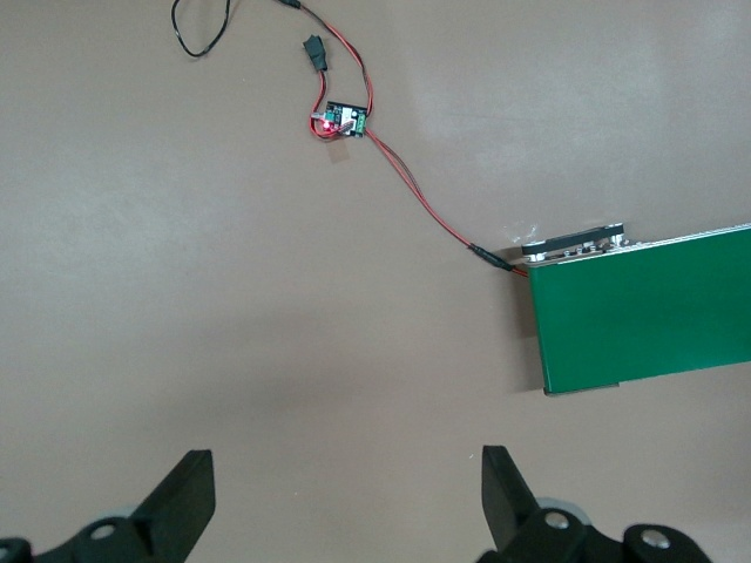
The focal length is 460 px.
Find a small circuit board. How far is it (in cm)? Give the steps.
Location: (343, 116)
Endpoints: (324, 115), (364, 123)
Size in pixels = sqrt((364 - 324)**2 + (123 - 115)**2) = 41 px
Physical size ~ 4.9 cm
Depth = focal length * physical size / size in pixels = 460 * 4.9 / 41 = 55.0 cm
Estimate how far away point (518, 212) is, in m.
0.557
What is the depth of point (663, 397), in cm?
58.5
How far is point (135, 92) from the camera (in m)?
0.558
